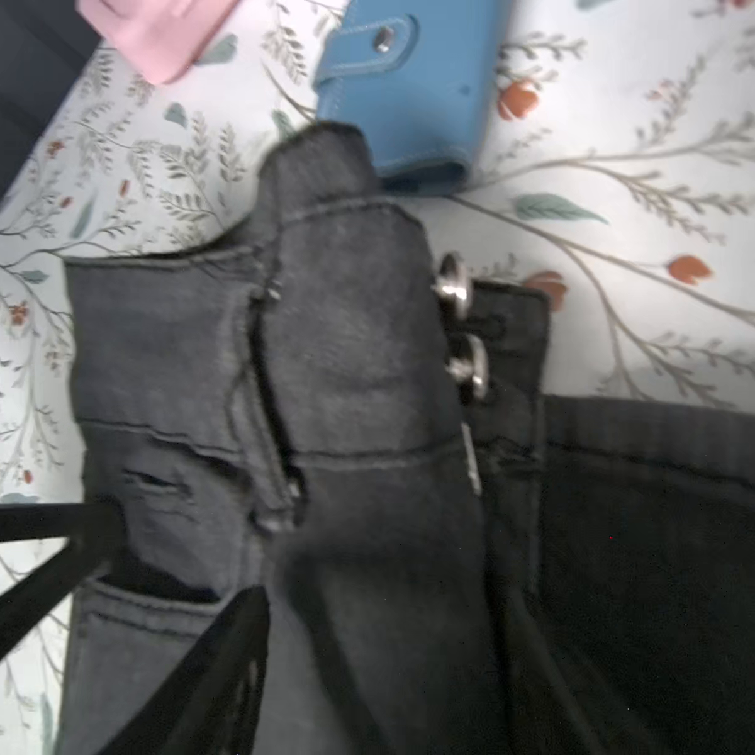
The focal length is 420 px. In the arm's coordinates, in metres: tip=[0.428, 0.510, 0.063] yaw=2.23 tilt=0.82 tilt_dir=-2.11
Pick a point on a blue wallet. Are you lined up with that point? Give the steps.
Blue wallet: at (404, 80)
Going straight down, the gripper lands at: (443, 583)
Gap right in the picture ≈ -0.002 m
Gap up in the picture ≈ 0.159 m
Picture right, in the arm's axes = (cos(yaw), sin(yaw)) = (cos(2.23), sin(2.23)) = (-0.612, 0.790)
Picture up, in the arm's axes = (-sin(yaw), cos(yaw)) = (-0.790, -0.612)
Move = gap right · picture right + gap up · picture up = -0.002 · (-0.612, 0.790) + 0.159 · (-0.790, -0.612) = (-0.124, -0.099) m
Target = tip + move = (0.428, 0.510) + (-0.124, -0.099) = (0.304, 0.411) m
Length of the move = √((-0.124)² + (-0.099)²) = 0.159 m
Lined up (within 0.02 m)? 0.159 ≥ 0.02, so no
